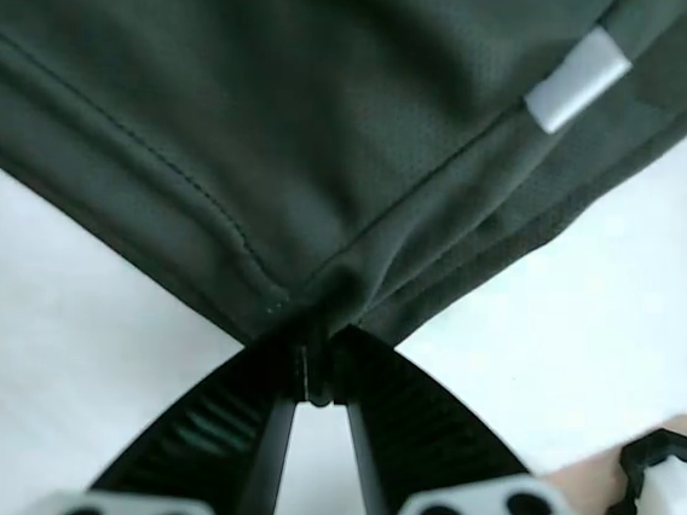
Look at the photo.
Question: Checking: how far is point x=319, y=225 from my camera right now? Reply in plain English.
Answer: Approximately 127 mm.

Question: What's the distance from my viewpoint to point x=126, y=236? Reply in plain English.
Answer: About 126 mm from the camera.

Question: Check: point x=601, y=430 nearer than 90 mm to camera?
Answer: No

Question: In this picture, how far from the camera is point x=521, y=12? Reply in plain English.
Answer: I'd estimate 108 mm.

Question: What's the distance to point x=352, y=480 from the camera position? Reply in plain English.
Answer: Looks like 167 mm.

